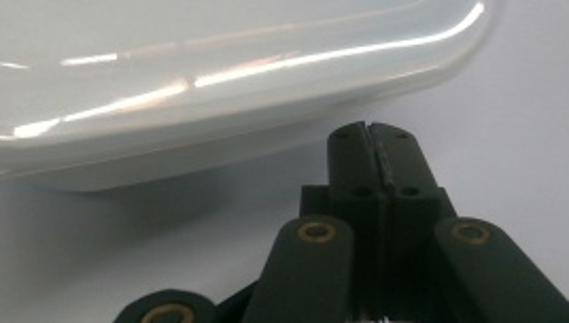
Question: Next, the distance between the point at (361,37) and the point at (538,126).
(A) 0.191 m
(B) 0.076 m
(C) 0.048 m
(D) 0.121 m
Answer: (B) 0.076 m

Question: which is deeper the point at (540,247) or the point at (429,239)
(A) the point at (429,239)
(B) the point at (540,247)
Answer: (B) the point at (540,247)

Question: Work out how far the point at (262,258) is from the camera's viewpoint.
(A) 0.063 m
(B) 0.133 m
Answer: (B) 0.133 m

